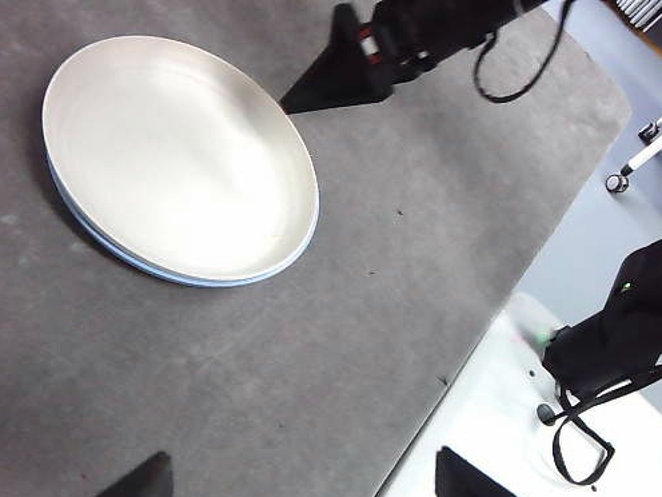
depth of the white plate	18 inches.
the white plate physical width	8 inches.
